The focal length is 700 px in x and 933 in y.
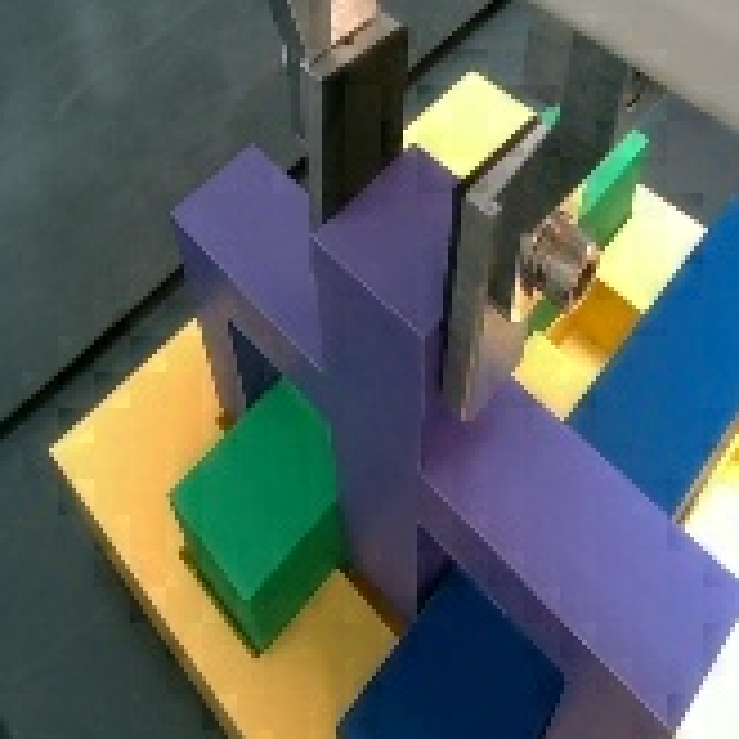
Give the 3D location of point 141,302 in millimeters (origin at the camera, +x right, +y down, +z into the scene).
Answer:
(-112, -24, 345)

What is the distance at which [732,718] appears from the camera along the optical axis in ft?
0.625

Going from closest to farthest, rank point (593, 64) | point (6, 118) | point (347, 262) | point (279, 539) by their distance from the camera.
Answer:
1. point (593, 64)
2. point (347, 262)
3. point (279, 539)
4. point (6, 118)

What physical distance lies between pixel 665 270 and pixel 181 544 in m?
0.198

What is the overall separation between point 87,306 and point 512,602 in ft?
0.828

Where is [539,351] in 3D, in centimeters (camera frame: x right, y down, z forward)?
(6.2, -0.5, 25.9)

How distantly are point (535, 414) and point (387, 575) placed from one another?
0.066 metres

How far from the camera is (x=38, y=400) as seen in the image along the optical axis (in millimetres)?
328

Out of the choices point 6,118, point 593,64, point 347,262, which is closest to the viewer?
point 593,64

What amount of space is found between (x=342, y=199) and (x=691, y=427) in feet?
0.407

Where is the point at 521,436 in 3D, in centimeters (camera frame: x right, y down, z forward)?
(3.5, 1.2, 15.9)

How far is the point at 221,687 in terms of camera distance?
202mm

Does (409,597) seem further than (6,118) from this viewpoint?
No

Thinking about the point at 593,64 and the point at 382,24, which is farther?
the point at 382,24

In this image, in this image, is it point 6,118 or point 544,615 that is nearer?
point 544,615

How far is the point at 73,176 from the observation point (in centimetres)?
33.1

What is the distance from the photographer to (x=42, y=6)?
32.6 cm

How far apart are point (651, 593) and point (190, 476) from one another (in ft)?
0.422

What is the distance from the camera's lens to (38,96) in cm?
32.4

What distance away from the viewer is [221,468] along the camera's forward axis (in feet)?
0.679

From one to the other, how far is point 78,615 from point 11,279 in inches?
4.77

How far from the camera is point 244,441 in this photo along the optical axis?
0.211m

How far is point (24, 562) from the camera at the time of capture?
0.286 m
